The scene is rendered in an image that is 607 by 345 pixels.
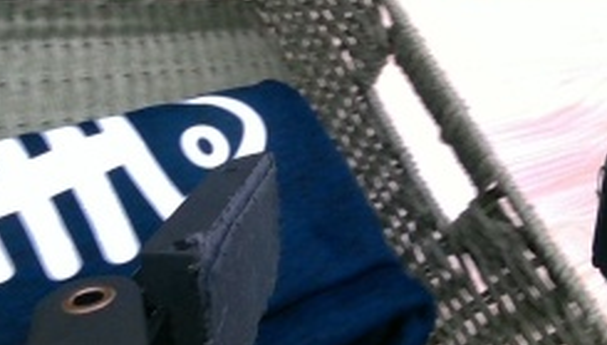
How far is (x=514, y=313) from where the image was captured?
7.95 inches

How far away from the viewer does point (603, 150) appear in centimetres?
40.8

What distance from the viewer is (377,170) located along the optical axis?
0.27m

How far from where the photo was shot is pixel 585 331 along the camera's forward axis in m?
0.17

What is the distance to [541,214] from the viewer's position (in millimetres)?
350

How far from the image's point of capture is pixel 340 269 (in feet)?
0.75

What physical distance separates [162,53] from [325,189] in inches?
5.95

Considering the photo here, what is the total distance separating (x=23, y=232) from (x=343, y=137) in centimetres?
15.6

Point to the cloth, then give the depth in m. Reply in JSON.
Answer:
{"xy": [53, 219], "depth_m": 0.218}

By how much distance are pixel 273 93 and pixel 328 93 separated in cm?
4.1

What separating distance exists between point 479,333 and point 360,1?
0.531 feet

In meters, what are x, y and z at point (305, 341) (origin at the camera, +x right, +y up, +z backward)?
(0.002, -0.062, -0.204)

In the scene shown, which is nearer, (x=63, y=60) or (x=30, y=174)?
(x=30, y=174)

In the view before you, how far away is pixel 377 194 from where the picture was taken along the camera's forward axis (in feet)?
0.91

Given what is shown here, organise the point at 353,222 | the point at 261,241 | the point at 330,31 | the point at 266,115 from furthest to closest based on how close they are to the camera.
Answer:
the point at 330,31, the point at 266,115, the point at 353,222, the point at 261,241

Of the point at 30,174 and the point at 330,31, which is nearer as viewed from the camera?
the point at 30,174

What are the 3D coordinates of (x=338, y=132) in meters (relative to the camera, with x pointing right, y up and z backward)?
(0.020, 0.022, -0.305)

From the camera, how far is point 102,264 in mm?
215
